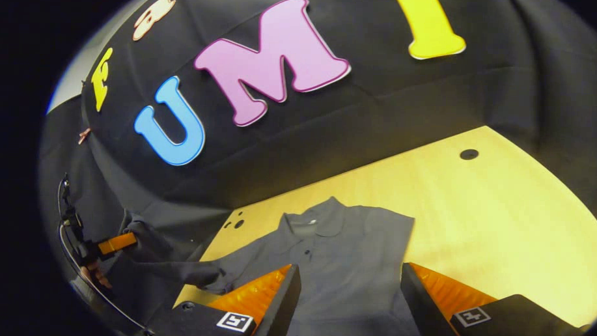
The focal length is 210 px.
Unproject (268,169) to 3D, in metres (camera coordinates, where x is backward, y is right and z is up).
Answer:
(-0.705, -0.102, -0.006)

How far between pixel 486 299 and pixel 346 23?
56.9 cm

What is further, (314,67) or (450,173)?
(314,67)

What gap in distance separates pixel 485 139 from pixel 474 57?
276 mm

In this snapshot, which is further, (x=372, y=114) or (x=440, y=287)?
(x=372, y=114)

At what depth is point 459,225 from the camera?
0.269m

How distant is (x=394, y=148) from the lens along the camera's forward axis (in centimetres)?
58.1

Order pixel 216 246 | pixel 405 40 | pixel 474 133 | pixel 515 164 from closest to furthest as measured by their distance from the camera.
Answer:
1. pixel 515 164
2. pixel 405 40
3. pixel 474 133
4. pixel 216 246

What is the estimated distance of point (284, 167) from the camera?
0.689 metres

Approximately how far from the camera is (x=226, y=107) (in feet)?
1.848

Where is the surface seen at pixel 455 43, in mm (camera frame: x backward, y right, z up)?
(-328, 369, 380)

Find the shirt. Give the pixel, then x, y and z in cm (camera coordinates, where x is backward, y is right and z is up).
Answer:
[342,265], at (-33.9, 7.3, -20.3)

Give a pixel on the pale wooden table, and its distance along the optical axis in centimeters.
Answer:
(511, 213), 20.5 centimeters

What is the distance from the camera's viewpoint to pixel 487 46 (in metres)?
0.290

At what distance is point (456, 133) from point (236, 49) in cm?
69.4

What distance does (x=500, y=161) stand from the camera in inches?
12.28

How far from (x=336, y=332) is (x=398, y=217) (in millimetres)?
268

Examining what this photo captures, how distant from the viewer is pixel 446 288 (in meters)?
0.075

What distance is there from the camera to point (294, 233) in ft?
1.707
